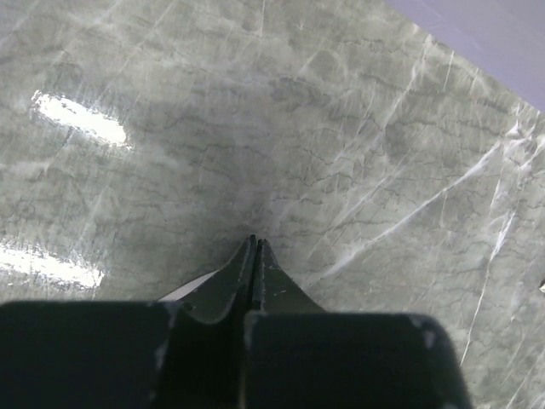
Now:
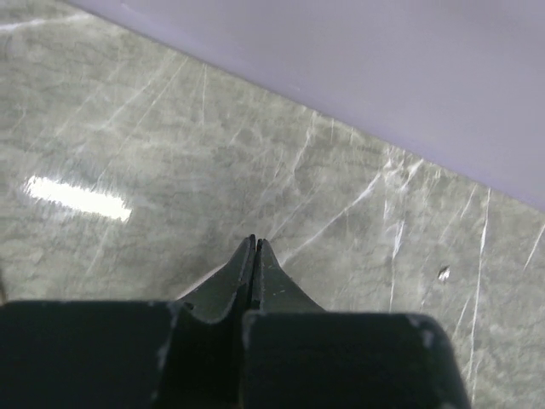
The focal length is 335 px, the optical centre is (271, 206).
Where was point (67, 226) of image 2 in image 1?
[38, 184]
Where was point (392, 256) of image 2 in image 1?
[490, 258]
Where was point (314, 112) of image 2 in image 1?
[429, 36]
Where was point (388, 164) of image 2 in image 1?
[513, 130]
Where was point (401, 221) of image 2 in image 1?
[511, 211]
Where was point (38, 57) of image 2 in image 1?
out of view
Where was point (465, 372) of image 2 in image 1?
[542, 401]
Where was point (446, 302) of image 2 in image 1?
[540, 319]
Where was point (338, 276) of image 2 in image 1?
[418, 279]
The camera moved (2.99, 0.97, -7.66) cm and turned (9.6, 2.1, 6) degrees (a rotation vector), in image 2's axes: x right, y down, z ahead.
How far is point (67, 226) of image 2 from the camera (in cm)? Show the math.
Same point in image 1: (38, 184)
Lens distortion: small
With the camera's turn undone = (38, 184) rotated by (-9.6, -2.1, -6) degrees = (19, 266)
Parallax in x = 19 - 67 = -48 px
Pixels from centre = 19 - 271 = -252 px
Depth = (focal length · move right - pixels from centre · move ahead) / parallax = (335 · 2.99 - (-252) · (-7.66)) / (-48) = (1001.65 - 1930.32) / (-48) = -928.67 / (-48) = 19.3 cm
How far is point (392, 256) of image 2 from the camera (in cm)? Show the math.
Same point in image 1: (490, 258)
Lens distortion: small
With the camera's turn undone = (490, 258) rotated by (-9.6, -2.1, -6) degrees = (487, 292)
Parallax in x = 487 - 392 = 95 px
Pixels from centre = 487 - 271 = 216 px
Depth = (focal length · move right - pixels from centre · move ahead) / parallax = (335 · 2.99 - 216 · (-7.66)) / 95 = (1001.65 - (-1654.56)) / 95 = 2656.21 / 95 = 28.0 cm
